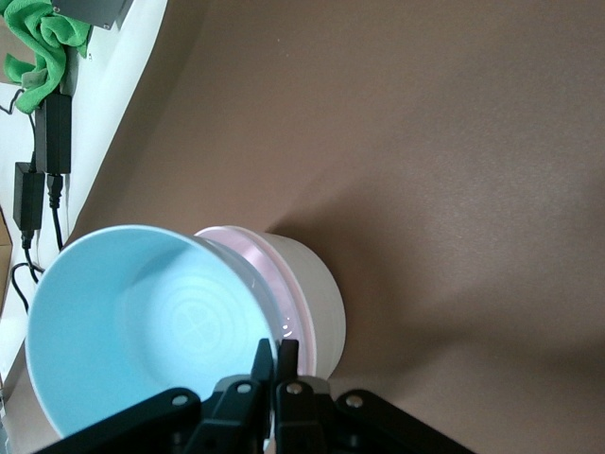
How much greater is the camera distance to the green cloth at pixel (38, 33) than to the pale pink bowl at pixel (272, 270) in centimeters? 28.5 cm
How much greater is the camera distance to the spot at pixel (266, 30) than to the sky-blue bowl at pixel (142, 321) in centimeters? 4.8 cm
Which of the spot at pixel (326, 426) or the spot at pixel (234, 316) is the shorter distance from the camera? The spot at pixel (326, 426)
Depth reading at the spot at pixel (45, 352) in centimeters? 17.3 cm
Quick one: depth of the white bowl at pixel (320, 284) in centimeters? 20.3 cm
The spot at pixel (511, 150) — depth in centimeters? 16.0 cm
